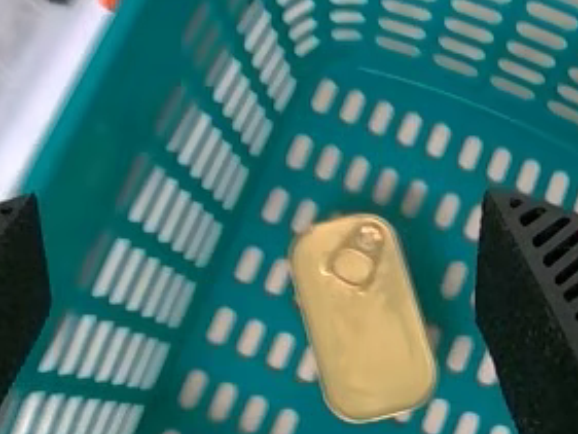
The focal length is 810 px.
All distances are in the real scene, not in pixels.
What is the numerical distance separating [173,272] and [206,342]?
69 mm

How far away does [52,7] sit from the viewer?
0.56 metres

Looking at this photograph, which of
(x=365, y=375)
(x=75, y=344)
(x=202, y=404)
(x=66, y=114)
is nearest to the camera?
(x=66, y=114)

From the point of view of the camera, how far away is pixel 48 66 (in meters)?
0.56

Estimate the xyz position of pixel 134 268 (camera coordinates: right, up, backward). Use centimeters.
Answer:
(-6.7, -2.2, -35.1)

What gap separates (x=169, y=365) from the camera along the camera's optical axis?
43.6 centimetres

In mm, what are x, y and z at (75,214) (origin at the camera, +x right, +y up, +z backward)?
(-74, 1, -280)

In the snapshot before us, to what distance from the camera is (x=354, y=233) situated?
40.7 centimetres

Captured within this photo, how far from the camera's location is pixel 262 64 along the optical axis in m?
0.40

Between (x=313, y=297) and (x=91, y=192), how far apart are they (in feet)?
0.50

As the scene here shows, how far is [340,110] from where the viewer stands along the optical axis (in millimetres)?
463

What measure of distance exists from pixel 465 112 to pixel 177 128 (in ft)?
0.64

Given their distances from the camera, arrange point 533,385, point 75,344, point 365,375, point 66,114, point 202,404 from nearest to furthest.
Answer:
point 533,385
point 66,114
point 75,344
point 365,375
point 202,404

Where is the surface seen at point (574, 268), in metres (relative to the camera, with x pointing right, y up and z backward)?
(0.039, -0.007, -0.109)

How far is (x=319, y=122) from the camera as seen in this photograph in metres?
0.46

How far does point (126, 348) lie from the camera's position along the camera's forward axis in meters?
0.38

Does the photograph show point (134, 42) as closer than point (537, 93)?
Yes

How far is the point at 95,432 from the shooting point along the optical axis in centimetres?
38.4

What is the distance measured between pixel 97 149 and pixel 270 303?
0.639 feet

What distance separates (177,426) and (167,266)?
0.350 feet

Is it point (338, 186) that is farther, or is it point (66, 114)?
point (338, 186)

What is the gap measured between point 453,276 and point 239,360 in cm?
12.8

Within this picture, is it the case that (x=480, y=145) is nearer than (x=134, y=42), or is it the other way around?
(x=134, y=42)
